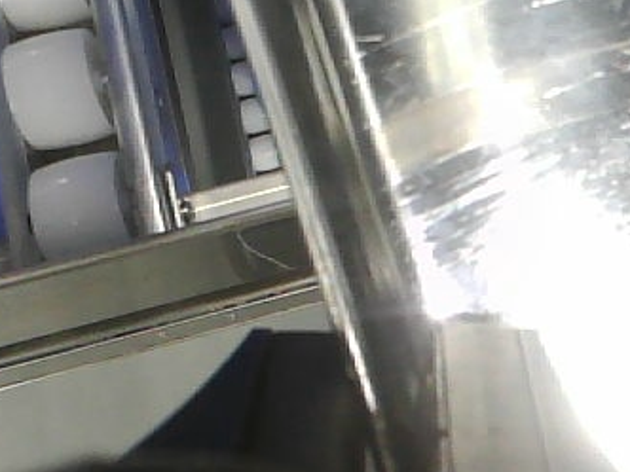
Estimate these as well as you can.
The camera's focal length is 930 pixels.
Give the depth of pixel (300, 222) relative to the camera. 12.2cm
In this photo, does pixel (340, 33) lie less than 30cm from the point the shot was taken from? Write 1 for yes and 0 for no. 1
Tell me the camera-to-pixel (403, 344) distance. 12.3cm
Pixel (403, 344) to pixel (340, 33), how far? 4.7cm
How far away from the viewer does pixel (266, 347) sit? 11.4cm
